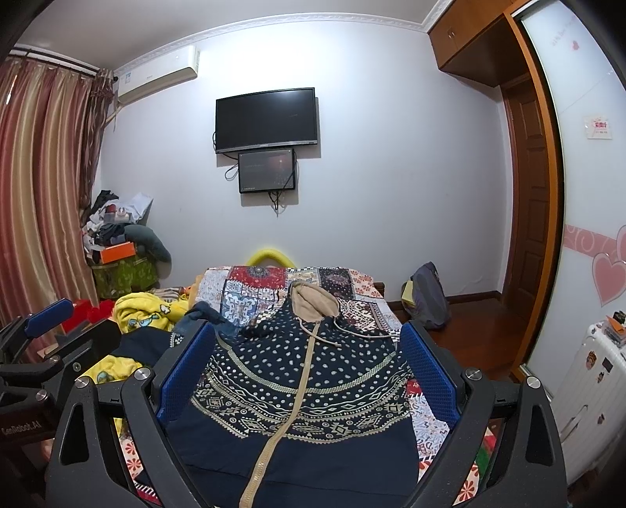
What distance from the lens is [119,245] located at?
1.316 meters

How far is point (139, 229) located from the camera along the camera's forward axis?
150.3cm

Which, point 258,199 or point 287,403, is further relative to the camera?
point 258,199

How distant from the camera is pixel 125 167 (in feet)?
5.310

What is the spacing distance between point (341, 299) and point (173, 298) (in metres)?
0.871

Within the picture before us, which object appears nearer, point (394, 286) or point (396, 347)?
point (396, 347)

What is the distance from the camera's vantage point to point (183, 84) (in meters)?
1.438

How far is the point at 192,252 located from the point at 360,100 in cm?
175.4

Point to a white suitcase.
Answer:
(587, 399)

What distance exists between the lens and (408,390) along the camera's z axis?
0.394m

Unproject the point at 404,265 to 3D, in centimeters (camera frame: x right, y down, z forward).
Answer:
(77.4, 5.8, 177.1)

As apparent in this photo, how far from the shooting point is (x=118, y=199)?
1.684 metres

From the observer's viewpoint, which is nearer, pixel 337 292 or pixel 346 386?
pixel 346 386

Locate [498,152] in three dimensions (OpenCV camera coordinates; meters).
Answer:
(1.736, -0.955, 1.491)

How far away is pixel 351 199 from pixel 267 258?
752mm

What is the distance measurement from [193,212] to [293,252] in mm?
846

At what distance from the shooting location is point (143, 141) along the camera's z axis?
61.51 inches

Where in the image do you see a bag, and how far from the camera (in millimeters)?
(429, 297), 1543 millimeters

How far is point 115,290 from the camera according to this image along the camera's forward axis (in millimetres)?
1384
